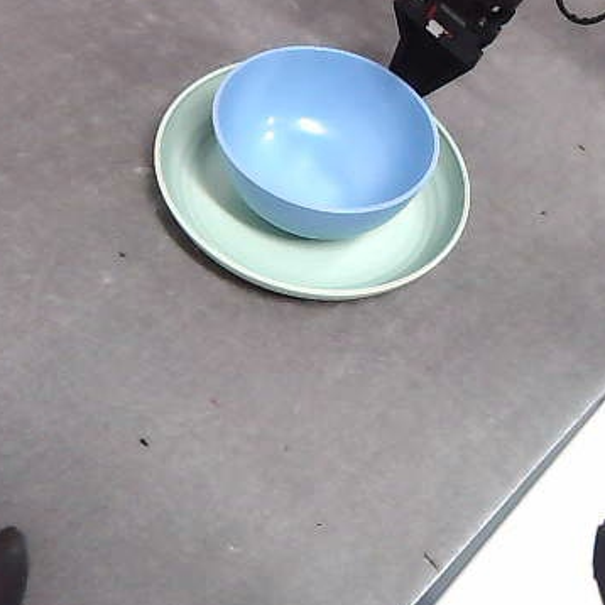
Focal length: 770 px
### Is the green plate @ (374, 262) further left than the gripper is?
Nope

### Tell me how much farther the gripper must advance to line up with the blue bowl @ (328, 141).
The along-axis distance from the fingertips to the blue bowl @ (328, 141) works out to 42.9 cm.

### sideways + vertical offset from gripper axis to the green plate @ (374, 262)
To line the gripper up with the green plate @ (374, 262) in its own frame, it should move 3.7 cm right and 3.8 cm down.

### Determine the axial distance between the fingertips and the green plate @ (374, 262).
The remaining forward travel before the fingers are even with the green plate @ (374, 262) is 36.1 cm.

